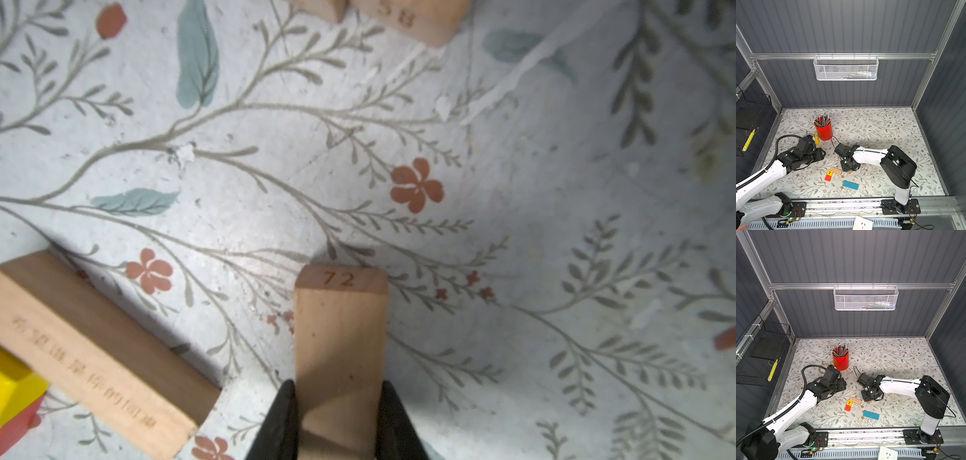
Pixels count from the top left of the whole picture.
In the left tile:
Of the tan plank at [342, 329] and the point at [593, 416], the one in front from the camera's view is the tan plank at [342, 329].
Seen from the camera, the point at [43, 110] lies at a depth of 3 inches.
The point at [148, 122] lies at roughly 3 inches from the camera.
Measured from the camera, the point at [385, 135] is 3 inches away.
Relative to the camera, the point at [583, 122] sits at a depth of 3 inches.
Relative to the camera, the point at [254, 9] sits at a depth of 3 inches.
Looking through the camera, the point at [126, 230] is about 3 inches away.
